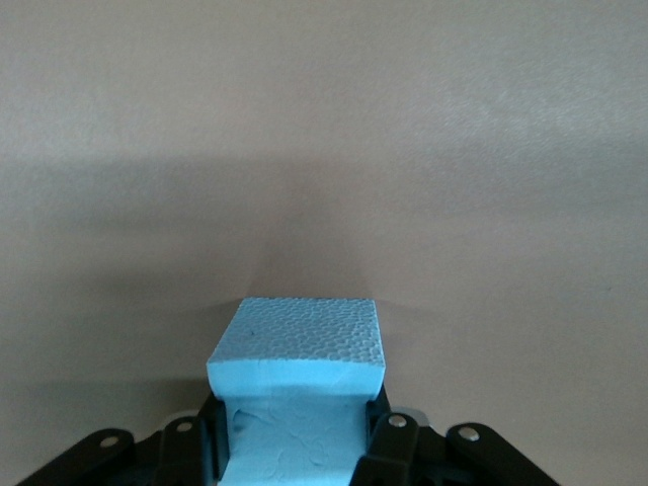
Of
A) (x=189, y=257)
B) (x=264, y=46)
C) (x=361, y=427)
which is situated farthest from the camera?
(x=189, y=257)

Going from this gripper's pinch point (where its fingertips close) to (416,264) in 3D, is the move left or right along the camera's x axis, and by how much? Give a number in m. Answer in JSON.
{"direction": "right", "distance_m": 0.051}

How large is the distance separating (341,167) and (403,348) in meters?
0.089

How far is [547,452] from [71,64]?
0.284 metres

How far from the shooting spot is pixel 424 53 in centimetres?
15.5

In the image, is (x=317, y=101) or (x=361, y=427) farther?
(x=317, y=101)

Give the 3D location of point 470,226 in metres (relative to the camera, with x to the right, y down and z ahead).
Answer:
(0.063, -0.008, 0.171)

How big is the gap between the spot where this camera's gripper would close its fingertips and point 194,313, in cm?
6.1

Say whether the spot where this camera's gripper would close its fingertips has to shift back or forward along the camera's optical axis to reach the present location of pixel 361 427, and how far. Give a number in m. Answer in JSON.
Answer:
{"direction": "back", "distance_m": 0.035}

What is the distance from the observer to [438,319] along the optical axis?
18.1cm

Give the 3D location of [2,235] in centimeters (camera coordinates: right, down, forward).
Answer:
(-14.8, -0.4, 17.7)

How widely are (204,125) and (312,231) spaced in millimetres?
64

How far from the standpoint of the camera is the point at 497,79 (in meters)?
0.157

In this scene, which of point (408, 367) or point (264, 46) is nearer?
point (264, 46)

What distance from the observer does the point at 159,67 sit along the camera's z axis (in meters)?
0.159

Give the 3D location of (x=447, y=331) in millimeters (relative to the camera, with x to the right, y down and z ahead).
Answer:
(56, 41, 182)

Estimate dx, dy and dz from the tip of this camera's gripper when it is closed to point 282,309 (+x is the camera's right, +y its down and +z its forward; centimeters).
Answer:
(-0.8, -3.2, 0.3)

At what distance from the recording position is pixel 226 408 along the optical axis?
0.430 feet

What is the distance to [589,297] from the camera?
0.580ft

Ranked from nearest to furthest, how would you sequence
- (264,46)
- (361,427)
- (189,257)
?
1. (361,427)
2. (264,46)
3. (189,257)

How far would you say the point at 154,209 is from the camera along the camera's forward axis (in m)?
0.173

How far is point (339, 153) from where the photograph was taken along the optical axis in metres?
0.165

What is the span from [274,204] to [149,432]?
135 mm

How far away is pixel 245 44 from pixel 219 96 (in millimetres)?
23

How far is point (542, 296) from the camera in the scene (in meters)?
0.177

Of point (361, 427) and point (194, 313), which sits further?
point (194, 313)

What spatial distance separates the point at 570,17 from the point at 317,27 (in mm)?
99
